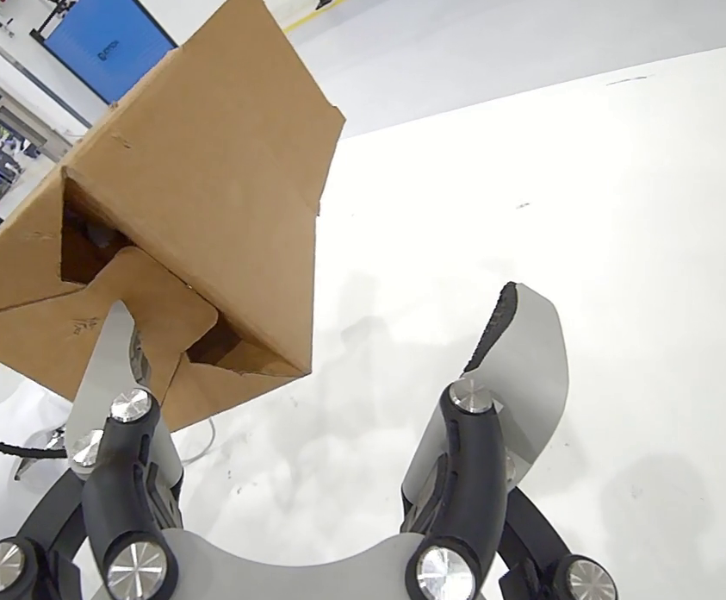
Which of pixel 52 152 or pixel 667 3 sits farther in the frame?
pixel 52 152

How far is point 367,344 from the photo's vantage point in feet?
1.226

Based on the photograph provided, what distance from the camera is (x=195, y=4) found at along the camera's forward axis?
8.709ft

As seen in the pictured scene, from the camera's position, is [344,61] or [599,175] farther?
[344,61]

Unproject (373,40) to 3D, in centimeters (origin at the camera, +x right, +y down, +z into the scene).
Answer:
(4.0, -136.1, 213.5)

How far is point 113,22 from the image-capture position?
276.3cm

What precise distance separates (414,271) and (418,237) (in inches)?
1.56

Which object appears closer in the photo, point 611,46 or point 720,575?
point 720,575

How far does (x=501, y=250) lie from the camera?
0.353m

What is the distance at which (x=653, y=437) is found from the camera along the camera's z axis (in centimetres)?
24.4

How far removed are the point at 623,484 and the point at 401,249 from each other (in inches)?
9.89

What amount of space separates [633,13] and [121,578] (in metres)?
1.847

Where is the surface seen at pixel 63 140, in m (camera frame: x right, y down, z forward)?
(-2.641, -1.384, 3.254)

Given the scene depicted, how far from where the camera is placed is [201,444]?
41.2 centimetres

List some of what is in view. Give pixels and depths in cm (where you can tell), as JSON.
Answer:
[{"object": "carton", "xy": [214, 178]}, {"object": "table", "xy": [644, 236], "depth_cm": 30.1}]

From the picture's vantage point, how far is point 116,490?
0.064 metres

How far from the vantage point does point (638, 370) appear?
0.867 feet

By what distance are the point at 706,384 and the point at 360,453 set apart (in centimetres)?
22.6
